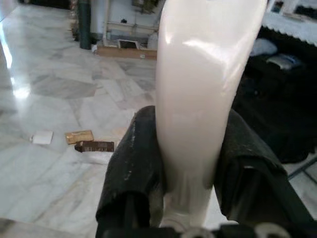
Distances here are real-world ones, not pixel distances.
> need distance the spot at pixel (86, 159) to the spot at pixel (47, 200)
0.247 meters
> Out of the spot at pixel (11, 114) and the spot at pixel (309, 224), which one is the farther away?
the spot at pixel (11, 114)
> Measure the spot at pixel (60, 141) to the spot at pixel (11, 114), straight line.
0.386 meters
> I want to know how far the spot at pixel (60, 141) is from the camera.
1.077 meters
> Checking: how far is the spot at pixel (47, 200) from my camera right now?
0.827 meters
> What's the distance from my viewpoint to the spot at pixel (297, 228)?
0.069 meters
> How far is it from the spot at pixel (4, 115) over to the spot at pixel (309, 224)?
1.445 meters
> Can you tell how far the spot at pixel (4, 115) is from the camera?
1.162 meters
